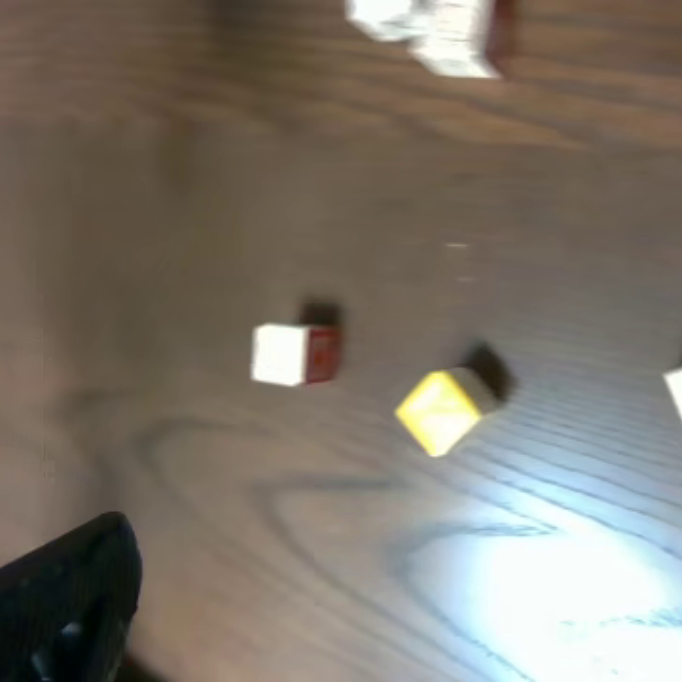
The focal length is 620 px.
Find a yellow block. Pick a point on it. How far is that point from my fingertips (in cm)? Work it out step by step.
Where the fingertips would meet: pixel (429, 564), depth ≈ 9.5 cm
Yellow block: pixel (440, 412), depth ≈ 28.1 cm
Ahead = object depth − fingertip depth = 28.1 − 9.5 = 18.6 cm
Right of the fingertips ≈ 0.5 cm
Down from the fingertips ≈ -0.1 cm
Total distance = √(ahead² + right² + down²) = √(18.6² + 0.5² + (-0.1)²) = 18.6 cm
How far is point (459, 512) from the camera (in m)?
0.311
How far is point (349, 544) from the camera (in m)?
0.342
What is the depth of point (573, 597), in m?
0.285
